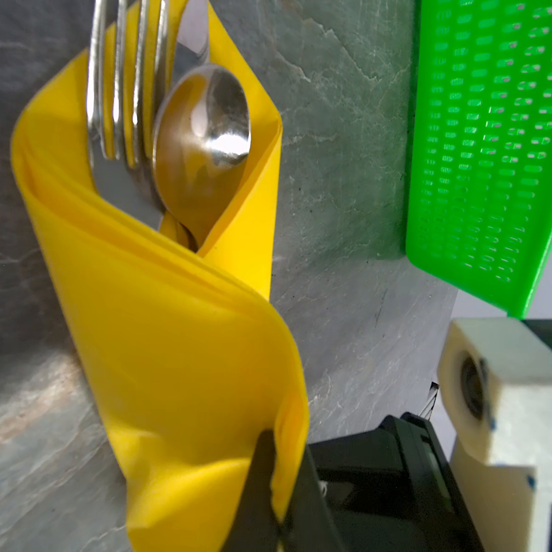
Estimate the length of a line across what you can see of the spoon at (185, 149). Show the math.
Physical size ≈ 2.7 cm
Endpoints: (153, 141), (244, 165)
Apparent size = √((244 − 153)² + (165 − 141)²) = 94 px
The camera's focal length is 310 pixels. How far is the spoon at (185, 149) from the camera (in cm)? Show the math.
Depth = focal length × physical size / apparent size = 310 × 2.7 / 94 = 8.9 cm
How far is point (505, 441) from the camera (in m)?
0.081
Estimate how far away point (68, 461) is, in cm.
10.4
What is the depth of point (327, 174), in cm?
17.1
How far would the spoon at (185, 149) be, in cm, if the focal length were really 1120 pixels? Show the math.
Depth = focal length × physical size / apparent size = 1120 × 2.7 / 94 = 32.2 cm
